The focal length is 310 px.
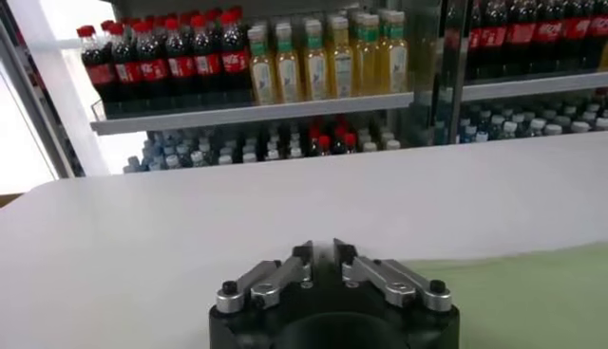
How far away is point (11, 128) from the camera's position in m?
1.408

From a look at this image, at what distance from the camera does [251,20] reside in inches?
30.89

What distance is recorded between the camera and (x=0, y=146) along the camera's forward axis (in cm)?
140.3

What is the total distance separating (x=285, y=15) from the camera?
79.0cm

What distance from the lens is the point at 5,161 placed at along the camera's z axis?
4.572ft
